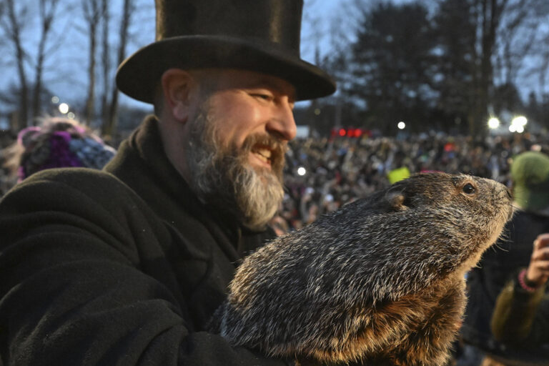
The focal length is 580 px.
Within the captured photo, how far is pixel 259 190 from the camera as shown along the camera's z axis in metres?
1.89

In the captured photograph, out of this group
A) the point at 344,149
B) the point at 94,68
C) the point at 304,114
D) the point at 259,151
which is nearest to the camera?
the point at 259,151

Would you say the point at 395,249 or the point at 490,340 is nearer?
the point at 395,249

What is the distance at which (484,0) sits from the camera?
17.7 m

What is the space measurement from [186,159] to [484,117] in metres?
13.9

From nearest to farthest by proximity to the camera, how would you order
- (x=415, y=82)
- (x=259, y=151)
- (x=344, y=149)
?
(x=259, y=151), (x=415, y=82), (x=344, y=149)

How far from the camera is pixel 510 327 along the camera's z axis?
3153 mm

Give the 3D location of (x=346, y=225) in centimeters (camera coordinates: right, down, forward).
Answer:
(17, 10, 137)

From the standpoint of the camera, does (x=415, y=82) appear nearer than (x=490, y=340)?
No

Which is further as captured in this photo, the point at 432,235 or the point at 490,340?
the point at 490,340

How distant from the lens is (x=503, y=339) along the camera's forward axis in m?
3.21

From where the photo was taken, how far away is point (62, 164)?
267 centimetres

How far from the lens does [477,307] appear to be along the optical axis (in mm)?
4045

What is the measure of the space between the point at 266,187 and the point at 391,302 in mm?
781

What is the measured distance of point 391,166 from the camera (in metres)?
8.56

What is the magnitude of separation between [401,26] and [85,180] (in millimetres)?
8341

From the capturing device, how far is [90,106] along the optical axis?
32.1 metres

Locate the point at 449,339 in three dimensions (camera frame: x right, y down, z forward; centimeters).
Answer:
(41, 37, 135)

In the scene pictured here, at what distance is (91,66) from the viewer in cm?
3220

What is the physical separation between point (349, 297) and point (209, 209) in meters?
0.82

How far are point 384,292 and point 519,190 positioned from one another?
2.94 metres

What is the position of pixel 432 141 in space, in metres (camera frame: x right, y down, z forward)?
(2.20, -0.58, 7.94)

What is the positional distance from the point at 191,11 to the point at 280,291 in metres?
1.07
